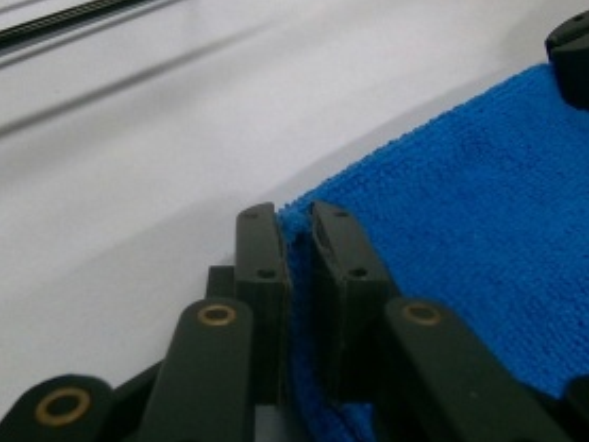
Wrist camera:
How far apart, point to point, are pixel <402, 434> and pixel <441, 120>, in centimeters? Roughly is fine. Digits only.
9

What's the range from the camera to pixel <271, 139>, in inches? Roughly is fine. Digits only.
5

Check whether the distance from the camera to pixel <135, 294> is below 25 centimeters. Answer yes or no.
Yes.

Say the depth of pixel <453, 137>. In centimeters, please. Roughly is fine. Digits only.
13

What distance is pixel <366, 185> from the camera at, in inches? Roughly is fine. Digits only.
4

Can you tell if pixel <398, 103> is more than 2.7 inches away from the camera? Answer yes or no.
Yes.

